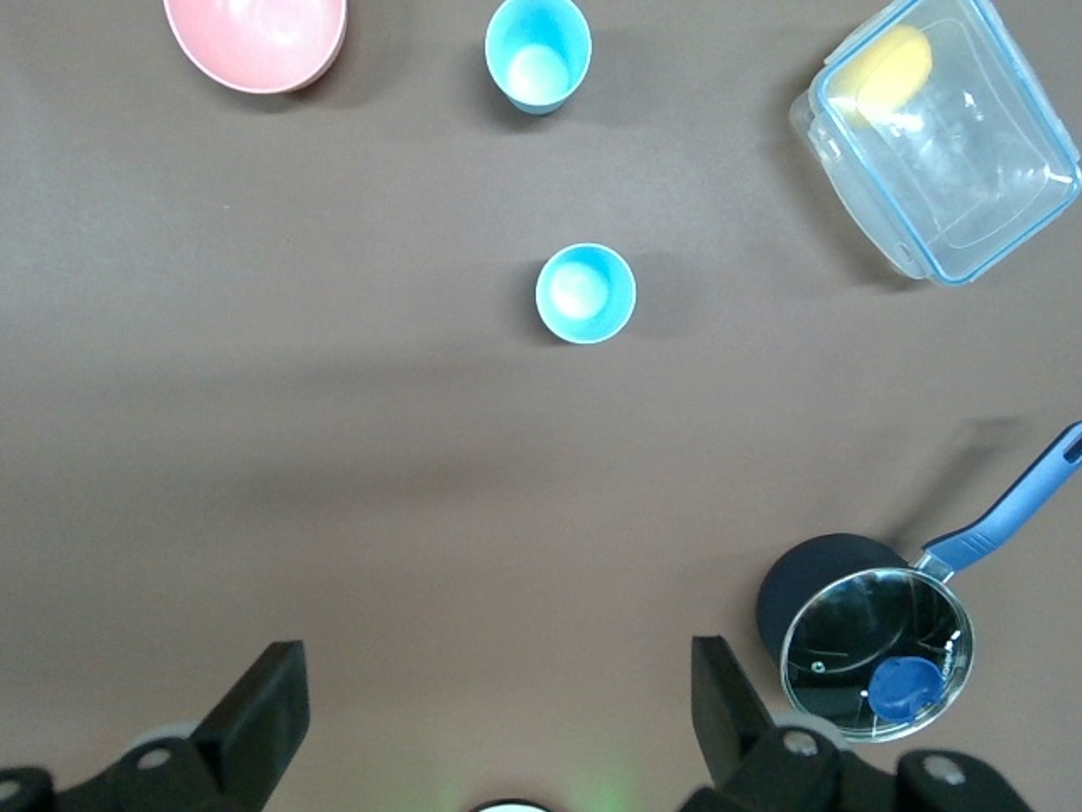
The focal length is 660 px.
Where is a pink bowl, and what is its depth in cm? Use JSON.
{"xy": [257, 39], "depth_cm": 53.1}
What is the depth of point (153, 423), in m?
0.607
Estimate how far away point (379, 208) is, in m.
0.567
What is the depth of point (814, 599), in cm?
55.5
